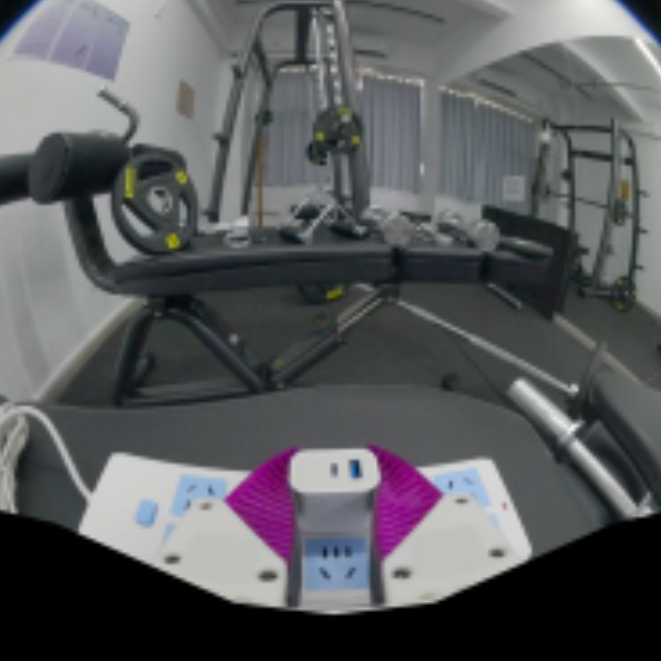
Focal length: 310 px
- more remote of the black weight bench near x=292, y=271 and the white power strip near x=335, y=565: the black weight bench
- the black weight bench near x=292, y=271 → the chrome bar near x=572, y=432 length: 57.5cm
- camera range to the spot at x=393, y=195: 411.1cm
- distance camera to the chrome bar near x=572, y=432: 29.0cm
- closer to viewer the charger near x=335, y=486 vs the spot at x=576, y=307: the charger near x=335, y=486
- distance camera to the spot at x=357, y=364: 136.6cm
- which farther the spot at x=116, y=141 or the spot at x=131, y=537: the spot at x=116, y=141
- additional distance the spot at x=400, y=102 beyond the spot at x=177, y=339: 195.2cm
